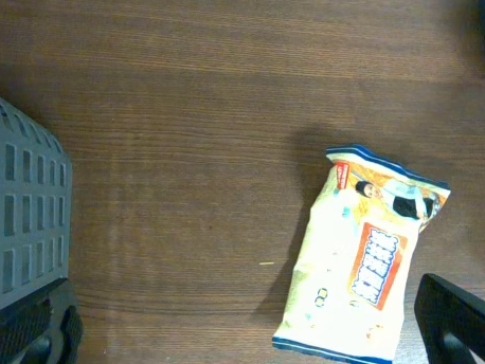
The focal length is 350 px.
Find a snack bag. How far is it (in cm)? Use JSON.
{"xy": [378, 203], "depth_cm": 33.8}
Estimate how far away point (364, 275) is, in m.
0.344
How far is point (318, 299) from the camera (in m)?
0.347
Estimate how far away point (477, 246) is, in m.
0.389
